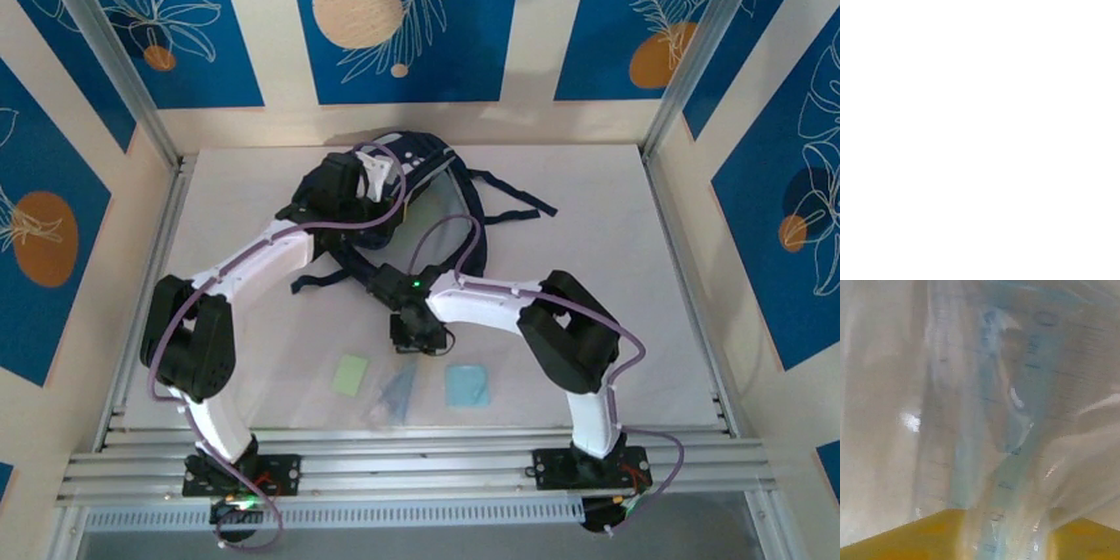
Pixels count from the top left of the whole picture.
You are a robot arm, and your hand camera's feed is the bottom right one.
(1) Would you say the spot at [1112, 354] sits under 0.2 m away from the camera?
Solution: Yes.
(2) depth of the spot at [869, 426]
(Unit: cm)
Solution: 8.8 cm.
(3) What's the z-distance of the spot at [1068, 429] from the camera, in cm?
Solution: 7.9 cm.
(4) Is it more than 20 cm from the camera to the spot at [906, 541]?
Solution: No.
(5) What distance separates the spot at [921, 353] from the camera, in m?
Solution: 0.077 m.
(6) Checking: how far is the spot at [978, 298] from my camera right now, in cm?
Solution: 7.0 cm.
